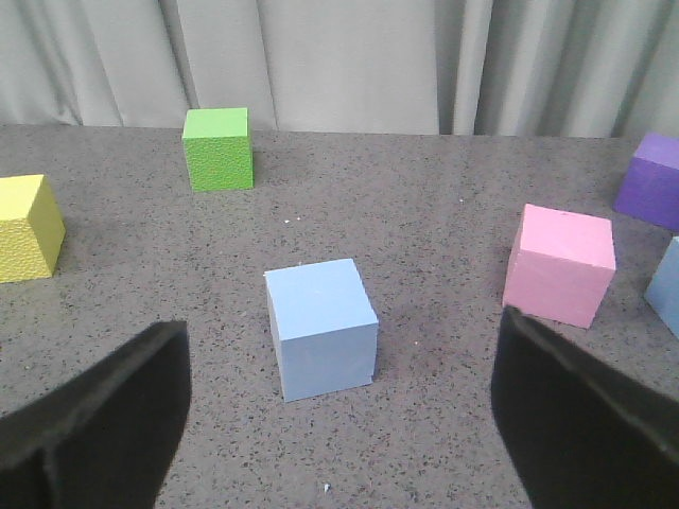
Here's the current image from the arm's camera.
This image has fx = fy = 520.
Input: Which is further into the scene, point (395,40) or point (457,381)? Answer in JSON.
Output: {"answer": "point (395,40)"}
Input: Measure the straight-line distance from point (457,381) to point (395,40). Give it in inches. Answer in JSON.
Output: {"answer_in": 15}
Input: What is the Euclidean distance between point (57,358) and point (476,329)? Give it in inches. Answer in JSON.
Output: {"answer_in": 12}
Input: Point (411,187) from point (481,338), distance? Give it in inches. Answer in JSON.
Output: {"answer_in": 8}
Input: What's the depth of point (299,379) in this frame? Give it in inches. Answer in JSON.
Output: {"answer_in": 13}
